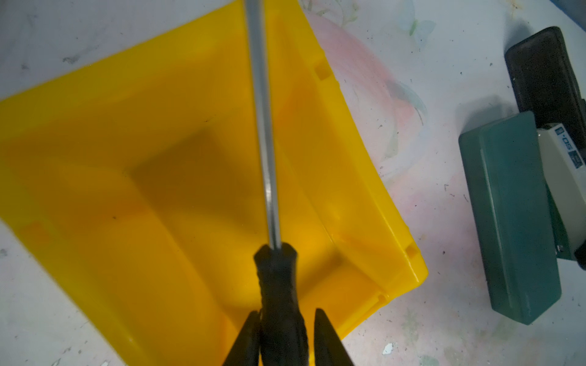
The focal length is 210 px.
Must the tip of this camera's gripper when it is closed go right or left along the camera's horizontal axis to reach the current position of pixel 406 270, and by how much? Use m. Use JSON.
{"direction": "right", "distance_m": 0.064}

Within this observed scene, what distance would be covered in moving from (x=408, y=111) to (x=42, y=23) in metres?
0.27

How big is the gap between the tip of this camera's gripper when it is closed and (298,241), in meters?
0.07

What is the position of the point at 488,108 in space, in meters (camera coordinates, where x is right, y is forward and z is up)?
(0.222, 0.225, 0.091)

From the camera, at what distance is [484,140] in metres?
0.19

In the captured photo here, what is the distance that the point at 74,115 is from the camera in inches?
2.66

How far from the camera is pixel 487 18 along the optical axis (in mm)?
222

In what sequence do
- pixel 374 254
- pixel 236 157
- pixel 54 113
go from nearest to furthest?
pixel 54 113
pixel 374 254
pixel 236 157

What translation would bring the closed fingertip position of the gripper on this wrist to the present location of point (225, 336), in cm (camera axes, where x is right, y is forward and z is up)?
(-4.0, 4.5, -3.8)

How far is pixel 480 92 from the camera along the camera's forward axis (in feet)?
0.73

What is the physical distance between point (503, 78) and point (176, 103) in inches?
13.17

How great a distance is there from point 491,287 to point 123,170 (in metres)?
0.36

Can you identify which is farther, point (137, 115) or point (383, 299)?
point (383, 299)

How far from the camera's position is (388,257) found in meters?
0.12

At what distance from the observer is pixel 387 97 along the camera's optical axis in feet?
0.62

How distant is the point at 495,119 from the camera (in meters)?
0.23

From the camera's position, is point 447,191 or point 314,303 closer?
point 314,303

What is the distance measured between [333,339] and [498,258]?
237mm

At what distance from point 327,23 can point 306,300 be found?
21.5 cm

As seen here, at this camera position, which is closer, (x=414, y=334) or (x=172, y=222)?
(x=172, y=222)

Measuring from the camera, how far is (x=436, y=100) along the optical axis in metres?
0.21

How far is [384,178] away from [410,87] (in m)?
0.09

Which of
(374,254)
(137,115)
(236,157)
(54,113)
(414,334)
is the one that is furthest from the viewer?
(414,334)

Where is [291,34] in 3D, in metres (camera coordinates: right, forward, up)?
(0.002, 0.085, 0.062)

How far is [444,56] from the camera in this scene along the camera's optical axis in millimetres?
208

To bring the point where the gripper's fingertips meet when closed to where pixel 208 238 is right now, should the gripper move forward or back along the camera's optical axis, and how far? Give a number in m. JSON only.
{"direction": "forward", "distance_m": 0.052}

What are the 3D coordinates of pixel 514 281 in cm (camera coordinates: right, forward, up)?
(22.7, 20.3, -7.9)
